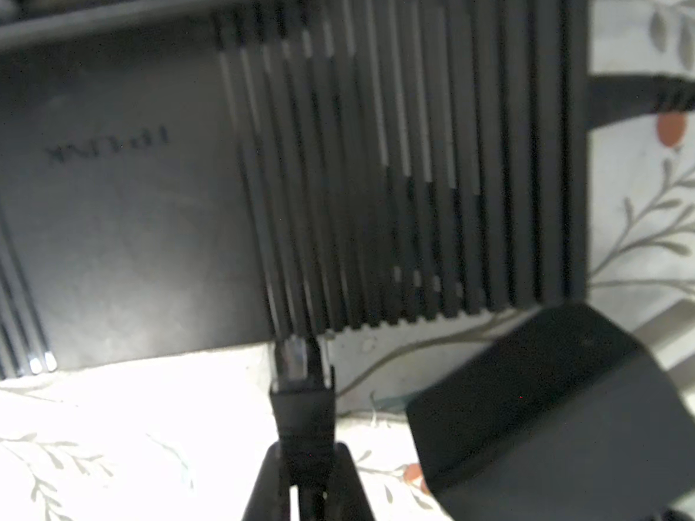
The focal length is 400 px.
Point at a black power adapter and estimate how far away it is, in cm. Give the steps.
Location: (560, 457)
Endpoints: (446, 512), (664, 371)
Size in the image = sqrt((664 - 446)^2 + (512 - 371)^2) = 260 px
Physical size ≈ 4.9 cm
Depth = focal length * physical size / size in the image = 400 * 4.9 / 260 = 7.5 cm
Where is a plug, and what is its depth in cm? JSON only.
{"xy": [299, 377], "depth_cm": 8.0}
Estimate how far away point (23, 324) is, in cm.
6.8
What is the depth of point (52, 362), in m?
0.07
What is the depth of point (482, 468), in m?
0.08
